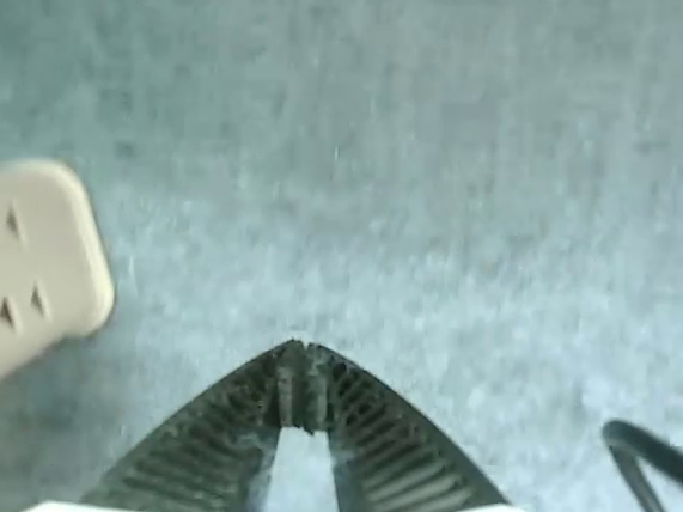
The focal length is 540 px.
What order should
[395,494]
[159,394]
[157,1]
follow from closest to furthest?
[395,494] → [157,1] → [159,394]

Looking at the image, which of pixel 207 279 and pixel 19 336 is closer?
pixel 19 336

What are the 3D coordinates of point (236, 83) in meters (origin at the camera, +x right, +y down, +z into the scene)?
(-0.040, -0.066, 0.207)

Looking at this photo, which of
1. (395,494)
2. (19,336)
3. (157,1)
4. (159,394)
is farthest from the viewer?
(159,394)

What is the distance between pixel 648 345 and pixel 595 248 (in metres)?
0.05

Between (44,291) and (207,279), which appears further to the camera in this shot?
(207,279)

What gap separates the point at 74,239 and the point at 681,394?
252mm

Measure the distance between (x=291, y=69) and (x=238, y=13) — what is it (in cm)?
2.8

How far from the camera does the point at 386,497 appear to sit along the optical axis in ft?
0.27

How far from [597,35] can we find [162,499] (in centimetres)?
20.9

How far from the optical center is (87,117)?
0.21m

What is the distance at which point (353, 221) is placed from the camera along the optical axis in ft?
0.70

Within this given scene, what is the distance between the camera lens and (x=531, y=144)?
20.9 cm

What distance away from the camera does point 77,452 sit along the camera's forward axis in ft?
0.77

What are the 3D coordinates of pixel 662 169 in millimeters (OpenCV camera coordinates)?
(124, -34, 210)

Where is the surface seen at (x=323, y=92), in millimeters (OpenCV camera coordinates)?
(-7, -63, 207)

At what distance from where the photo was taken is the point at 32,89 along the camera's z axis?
0.21 meters

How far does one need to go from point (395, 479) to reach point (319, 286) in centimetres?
13.6

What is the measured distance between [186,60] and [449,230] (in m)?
0.12

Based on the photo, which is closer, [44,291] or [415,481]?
[415,481]

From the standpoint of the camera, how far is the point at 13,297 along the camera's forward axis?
0.536 ft

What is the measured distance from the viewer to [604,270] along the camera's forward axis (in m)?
0.22

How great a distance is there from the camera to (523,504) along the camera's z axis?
0.775 feet
